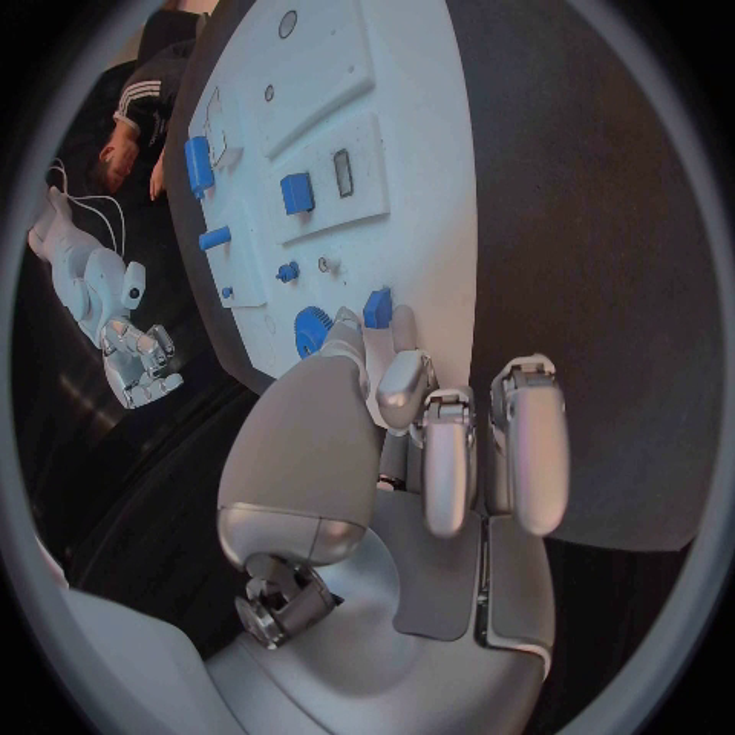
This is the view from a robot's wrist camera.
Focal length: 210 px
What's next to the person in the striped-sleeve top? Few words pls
Another robot arm
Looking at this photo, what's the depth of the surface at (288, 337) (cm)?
25.1 centimeters
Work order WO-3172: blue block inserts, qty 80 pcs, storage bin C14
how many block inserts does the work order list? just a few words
80 pcs
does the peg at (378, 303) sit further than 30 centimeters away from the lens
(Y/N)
N
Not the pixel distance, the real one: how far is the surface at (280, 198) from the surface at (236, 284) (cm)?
15.4 centimeters
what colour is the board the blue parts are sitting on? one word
White
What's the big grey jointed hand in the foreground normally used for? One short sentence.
It is used for grasping and handling objects.
